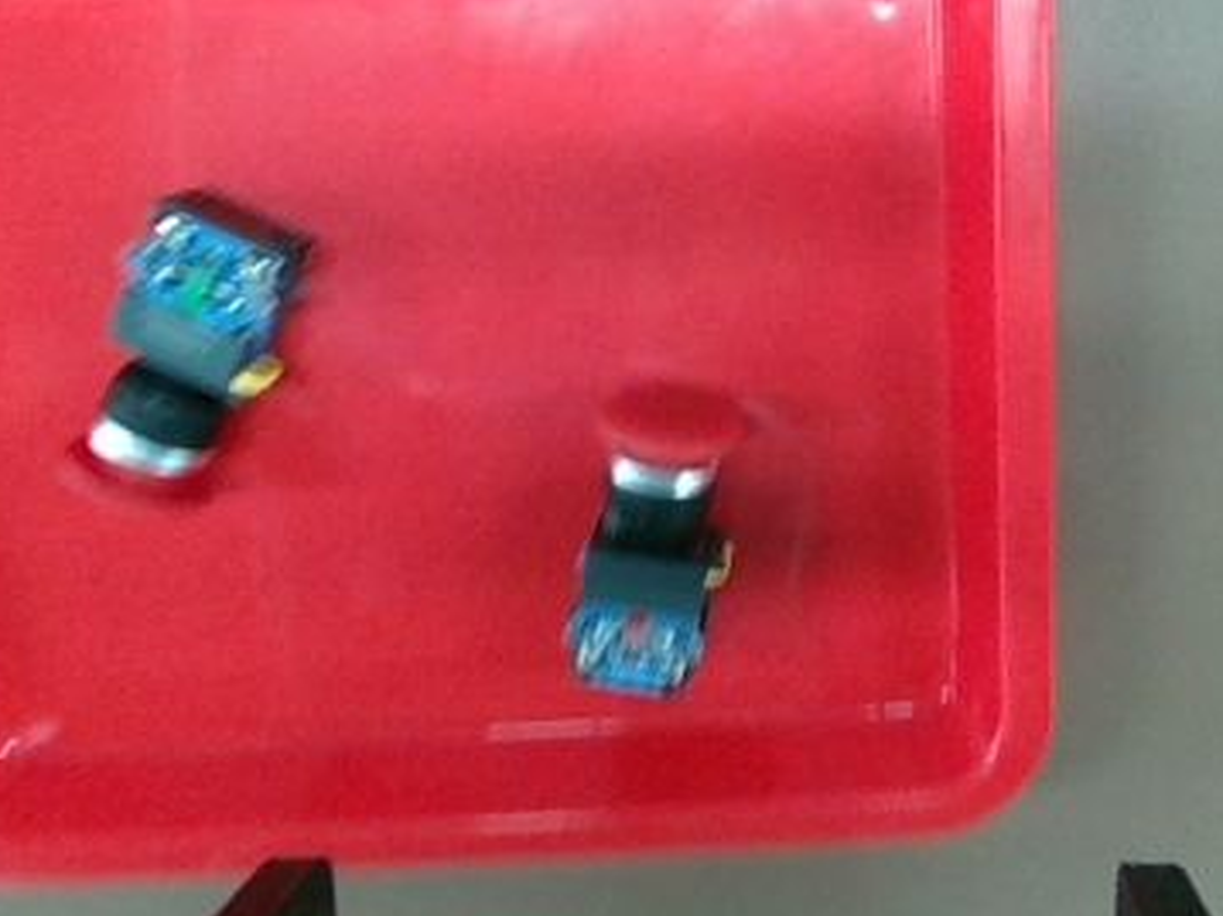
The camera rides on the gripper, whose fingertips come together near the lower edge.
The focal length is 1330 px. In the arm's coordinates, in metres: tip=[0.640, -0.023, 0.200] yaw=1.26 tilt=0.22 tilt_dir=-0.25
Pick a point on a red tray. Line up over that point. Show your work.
Red tray: pixel (609, 111)
Going straight down, the gripper lands at: (764, 393)
Offset right in the picture ≈ -0.037 m
Offset up in the picture ≈ 0.076 m
Picture right, in the arm's axes = (cos(yaw), sin(yaw)) = (cos(1.26), sin(1.26)) = (0.306, 0.952)
Picture up, in the arm's axes = (-sin(yaw), cos(yaw)) = (-0.952, 0.306)
Move = offset right · picture right + offset up · picture up = -0.037 · (0.306, 0.952) + 0.076 · (-0.952, 0.306) = (-0.084, -0.012) m
Target = tip + move = (0.640, -0.023) + (-0.084, -0.012) = (0.556, -0.035) m
Length of the move = √((-0.084)² + (-0.012)²) = 0.085 m
Lined up before the move (within 0.02 m)? 0.085 ≥ 0.02, so no
